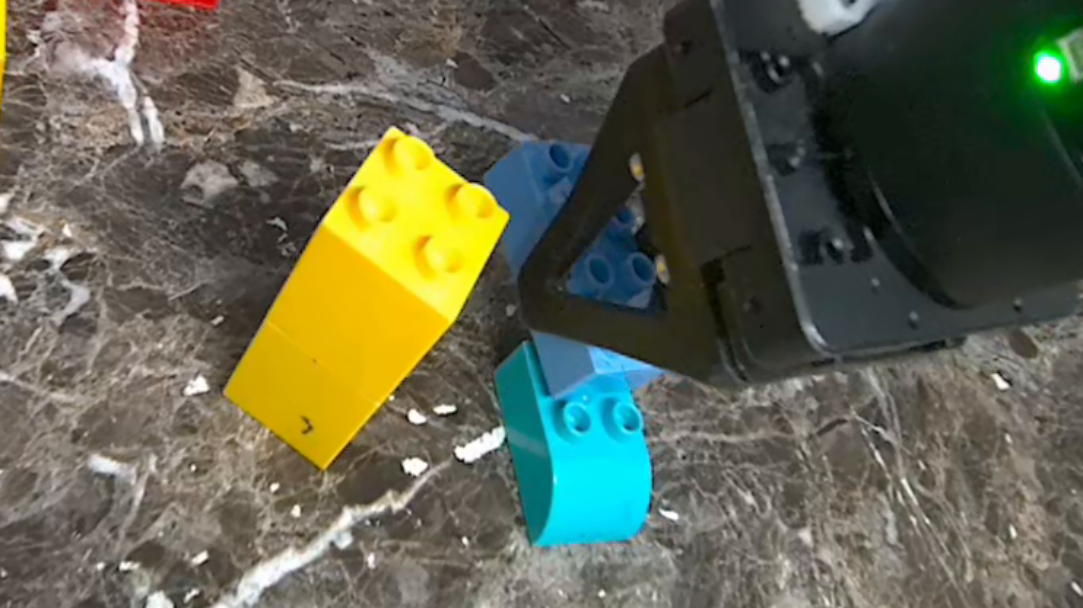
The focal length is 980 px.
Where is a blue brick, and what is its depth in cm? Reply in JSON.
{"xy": [577, 441], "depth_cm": 25.5}
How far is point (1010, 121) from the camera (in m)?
0.156
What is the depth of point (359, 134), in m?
0.312
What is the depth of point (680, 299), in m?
0.198
